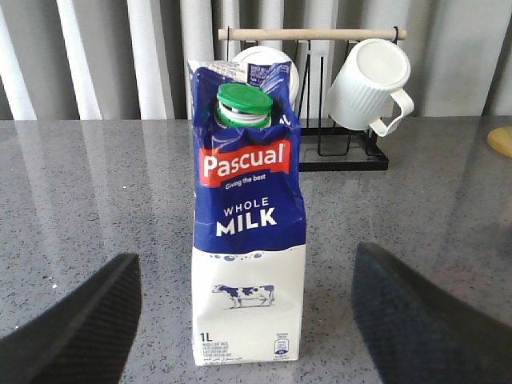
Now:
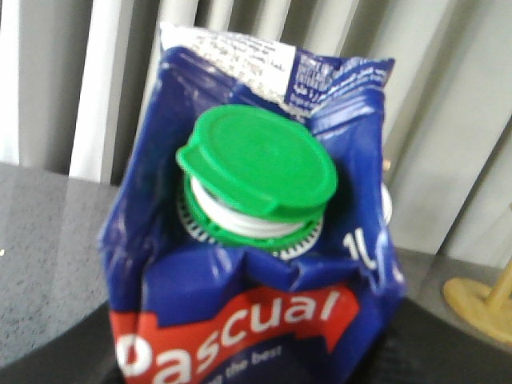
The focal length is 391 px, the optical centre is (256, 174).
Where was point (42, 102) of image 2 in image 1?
[105, 61]
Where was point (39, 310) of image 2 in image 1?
[150, 197]
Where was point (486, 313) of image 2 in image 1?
out of view
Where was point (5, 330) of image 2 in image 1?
[132, 210]
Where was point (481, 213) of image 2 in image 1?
out of view
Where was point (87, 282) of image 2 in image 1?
[179, 179]
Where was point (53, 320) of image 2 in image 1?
[162, 202]
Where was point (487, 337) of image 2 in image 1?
out of view
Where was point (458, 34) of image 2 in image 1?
out of view
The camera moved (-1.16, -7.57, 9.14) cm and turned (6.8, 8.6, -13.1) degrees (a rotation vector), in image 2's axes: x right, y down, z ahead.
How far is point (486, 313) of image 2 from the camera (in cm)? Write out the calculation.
Match in image 1: out of view, so can't triangulate
Depth ≈ 55.4 cm
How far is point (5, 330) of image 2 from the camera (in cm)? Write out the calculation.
Match in image 1: (132, 210)
Lens distortion: small
With the camera's turn undone = (132, 210) rotated by (-6.8, -8.6, 13.1) degrees = (51, 222)
Disparity in y = 222 - 330 = -108 px
Pixels from centre = 222 - 174 = 48 px
Depth = (focal length * move down - pixels from centre * move ahead) / disparity = (391 * (-7.57) - 48 * 9.14) / (-108) = (-2959.87 - 438.72) / (-108) = -3398.59 / (-108) = 31.5 cm
